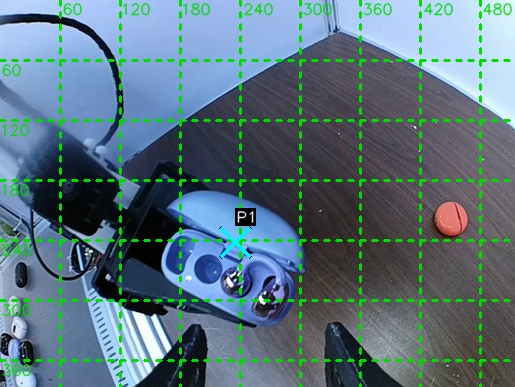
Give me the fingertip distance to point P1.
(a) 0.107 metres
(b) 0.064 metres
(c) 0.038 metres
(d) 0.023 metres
c
